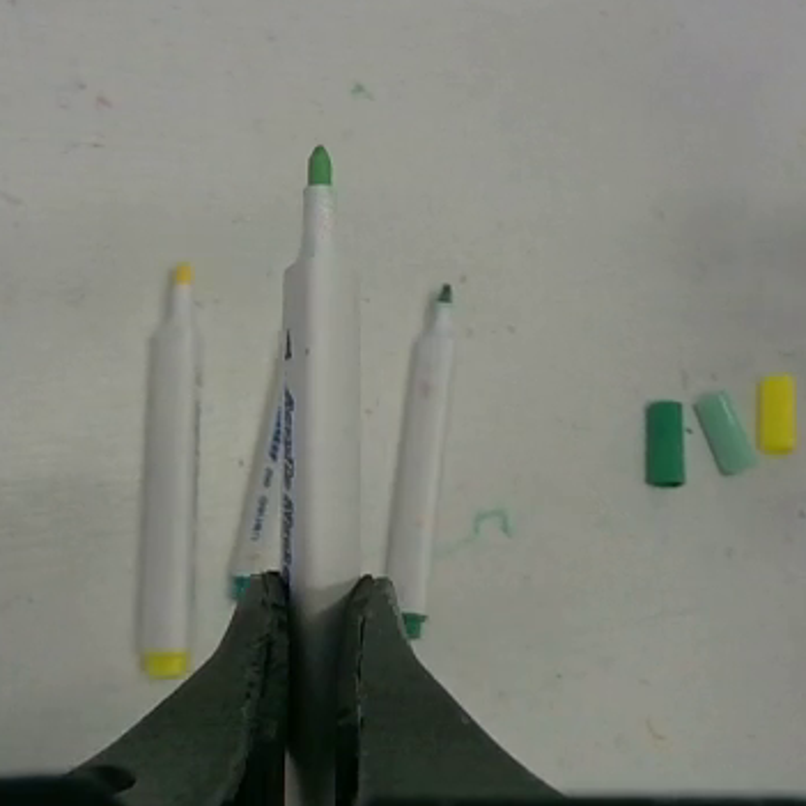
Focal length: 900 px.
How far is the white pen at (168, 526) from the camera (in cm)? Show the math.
Physical span ≈ 11.1 cm
Endpoints: (164, 676), (175, 270)
Apparent span = √((175 - 164)² + (676 - 270)²) = 406 px
Distance = focal length · physical span / apparent span = 900 · 11.1 / 406 = 24.6 cm
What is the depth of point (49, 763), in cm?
21.8
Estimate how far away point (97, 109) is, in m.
0.251
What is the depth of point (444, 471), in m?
0.283
